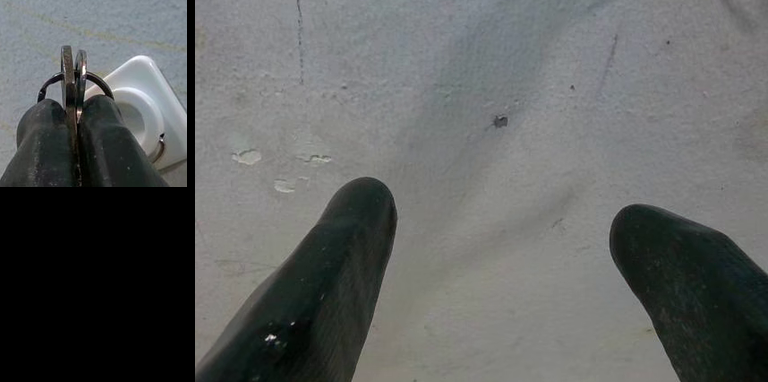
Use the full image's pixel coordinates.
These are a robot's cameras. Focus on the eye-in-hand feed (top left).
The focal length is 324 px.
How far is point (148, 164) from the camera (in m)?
0.069
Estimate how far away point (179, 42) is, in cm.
11.0
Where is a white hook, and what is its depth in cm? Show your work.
Location: (147, 116)
Edge pixels: (122, 64), (183, 160)
Size in pixels = sqrt((183 - 122)^2 + (160 - 64)^2) = 114 px
True size: about 4.0 cm
Depth = focal length * true size / size in pixels = 324 * 4.0 / 114 = 11.4 cm
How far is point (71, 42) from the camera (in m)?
0.136
